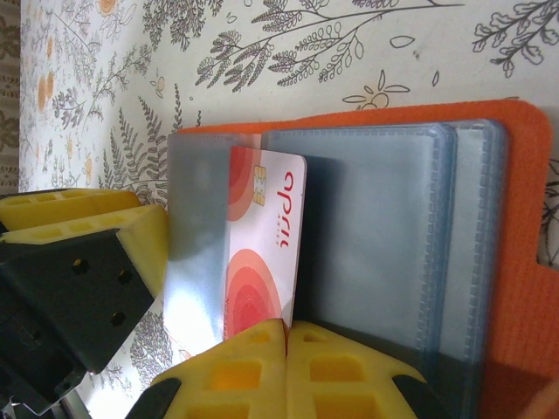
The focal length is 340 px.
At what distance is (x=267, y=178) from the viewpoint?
0.095 m

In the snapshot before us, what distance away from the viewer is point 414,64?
84mm

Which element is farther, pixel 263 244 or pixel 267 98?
pixel 267 98

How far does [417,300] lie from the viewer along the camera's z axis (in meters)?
0.071

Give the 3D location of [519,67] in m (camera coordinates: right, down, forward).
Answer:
(0.049, -0.029, 0.069)

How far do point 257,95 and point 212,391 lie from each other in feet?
0.325

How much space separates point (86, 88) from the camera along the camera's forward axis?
0.880 feet

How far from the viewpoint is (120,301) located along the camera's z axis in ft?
0.432

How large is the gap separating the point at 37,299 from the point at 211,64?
11.1cm

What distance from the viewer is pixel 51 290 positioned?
0.113 metres

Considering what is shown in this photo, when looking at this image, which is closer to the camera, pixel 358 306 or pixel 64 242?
pixel 358 306

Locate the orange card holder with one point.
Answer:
(523, 263)

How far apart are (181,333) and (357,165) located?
12.0cm

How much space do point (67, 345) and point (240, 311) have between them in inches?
2.65

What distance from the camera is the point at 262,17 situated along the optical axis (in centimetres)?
12.3

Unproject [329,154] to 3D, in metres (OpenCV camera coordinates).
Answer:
(0.012, -0.014, 0.086)

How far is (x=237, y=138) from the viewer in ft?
0.387

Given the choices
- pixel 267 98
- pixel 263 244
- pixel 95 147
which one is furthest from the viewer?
pixel 95 147
